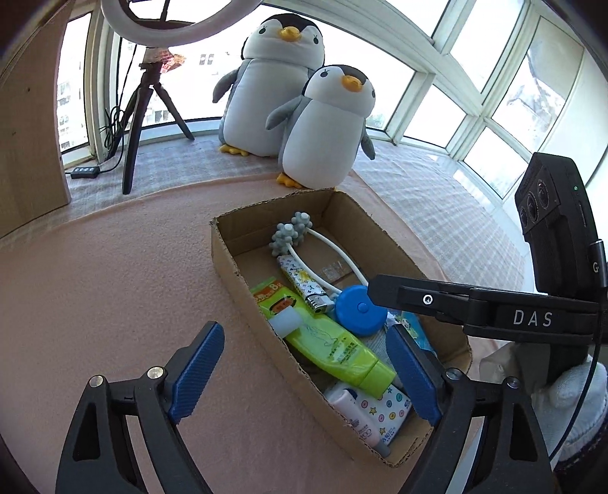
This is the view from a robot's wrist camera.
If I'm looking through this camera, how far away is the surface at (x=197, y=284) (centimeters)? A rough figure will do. The surface at (x=197, y=284) sits about 22 centimeters away.
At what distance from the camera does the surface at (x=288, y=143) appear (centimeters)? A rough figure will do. It's 32 centimeters away.
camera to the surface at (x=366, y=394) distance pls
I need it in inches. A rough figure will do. About 7 inches.
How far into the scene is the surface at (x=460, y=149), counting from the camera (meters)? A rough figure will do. About 1.10 meters from the camera.
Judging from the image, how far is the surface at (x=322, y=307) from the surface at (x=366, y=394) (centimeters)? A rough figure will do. I'd say 9 centimeters.
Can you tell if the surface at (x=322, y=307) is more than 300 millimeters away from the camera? No
